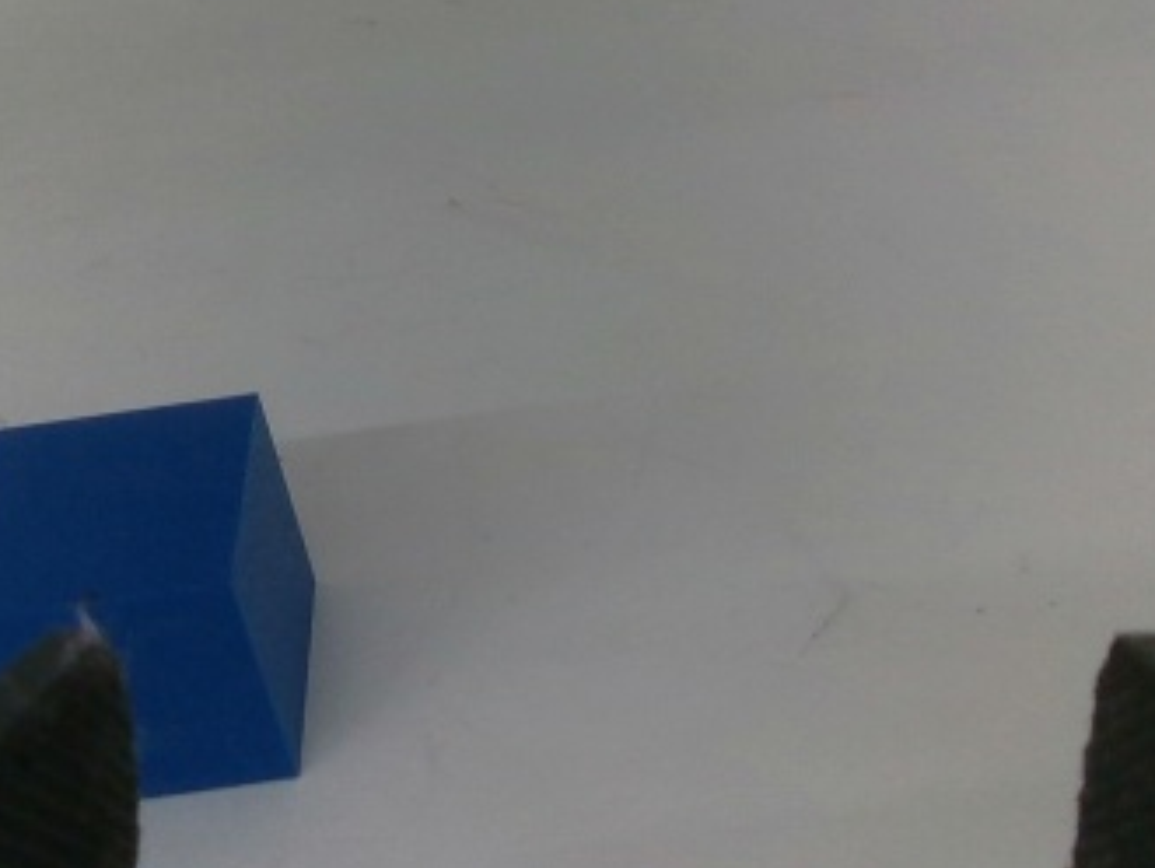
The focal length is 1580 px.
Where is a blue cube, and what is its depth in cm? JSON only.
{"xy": [127, 523], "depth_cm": 26.3}
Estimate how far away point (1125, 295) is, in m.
0.36
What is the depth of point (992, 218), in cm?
39.0
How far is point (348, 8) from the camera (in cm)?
55.4
